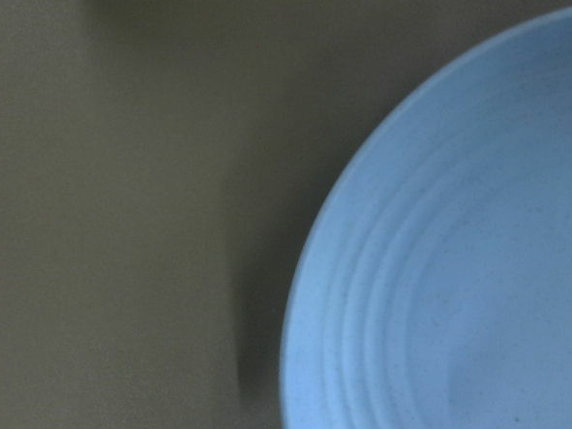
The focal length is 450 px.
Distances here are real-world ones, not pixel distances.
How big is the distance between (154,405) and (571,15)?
0.190 metres

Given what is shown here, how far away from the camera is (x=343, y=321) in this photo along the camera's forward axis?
154 mm

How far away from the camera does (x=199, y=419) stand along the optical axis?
16.9cm

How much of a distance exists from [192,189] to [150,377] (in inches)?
2.85

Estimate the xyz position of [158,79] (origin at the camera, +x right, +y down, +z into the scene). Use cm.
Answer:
(-4.6, -4.8, 16.2)

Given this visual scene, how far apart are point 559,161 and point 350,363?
10.2 cm

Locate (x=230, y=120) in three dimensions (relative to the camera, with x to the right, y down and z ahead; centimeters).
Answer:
(-2.0, -3.4, 16.3)

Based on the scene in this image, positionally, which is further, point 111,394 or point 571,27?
point 111,394

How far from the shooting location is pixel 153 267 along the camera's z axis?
166 millimetres

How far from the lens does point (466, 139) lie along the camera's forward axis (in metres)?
0.152

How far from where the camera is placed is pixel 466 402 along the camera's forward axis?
0.164 meters

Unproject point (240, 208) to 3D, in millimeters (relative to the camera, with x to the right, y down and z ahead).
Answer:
(-17, -2, 164)

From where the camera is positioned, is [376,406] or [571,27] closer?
[571,27]

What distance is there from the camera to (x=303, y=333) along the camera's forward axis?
0.464ft

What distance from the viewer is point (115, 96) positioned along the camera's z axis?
16.3 centimetres

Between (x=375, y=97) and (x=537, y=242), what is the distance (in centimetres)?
7.8

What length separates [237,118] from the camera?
16.2 centimetres

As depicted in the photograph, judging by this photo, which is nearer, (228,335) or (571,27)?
(571,27)

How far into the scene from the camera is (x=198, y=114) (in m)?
0.163

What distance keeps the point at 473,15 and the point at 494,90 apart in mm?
33

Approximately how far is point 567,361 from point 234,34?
0.169m
